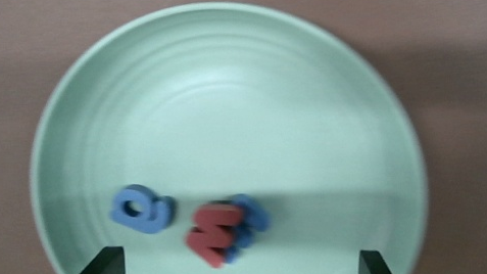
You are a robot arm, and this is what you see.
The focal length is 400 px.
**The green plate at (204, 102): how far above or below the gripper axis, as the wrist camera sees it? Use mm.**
67 mm up

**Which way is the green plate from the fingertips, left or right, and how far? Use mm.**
23 mm left

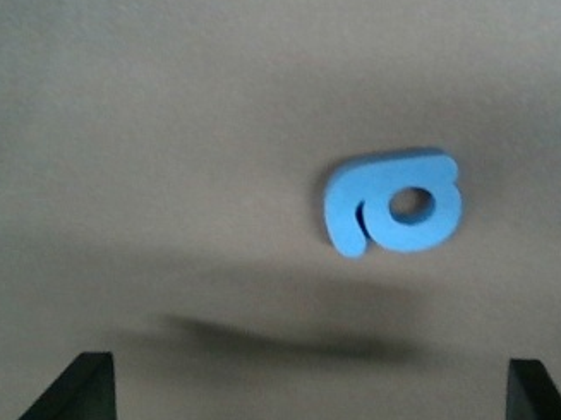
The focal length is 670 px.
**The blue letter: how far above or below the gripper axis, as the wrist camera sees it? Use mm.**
50 mm up

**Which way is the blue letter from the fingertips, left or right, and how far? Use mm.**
12 mm right

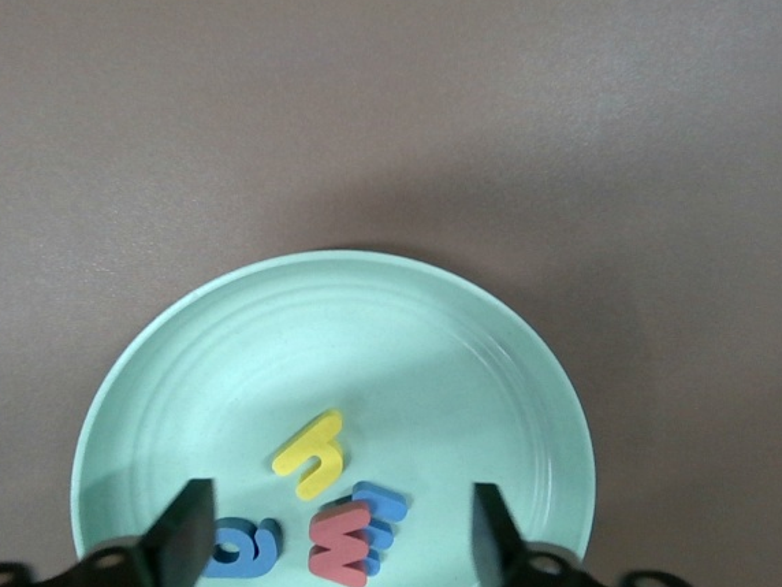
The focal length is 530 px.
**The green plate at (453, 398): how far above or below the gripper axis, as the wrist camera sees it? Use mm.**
23 mm up

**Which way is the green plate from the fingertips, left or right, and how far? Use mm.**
42 mm right

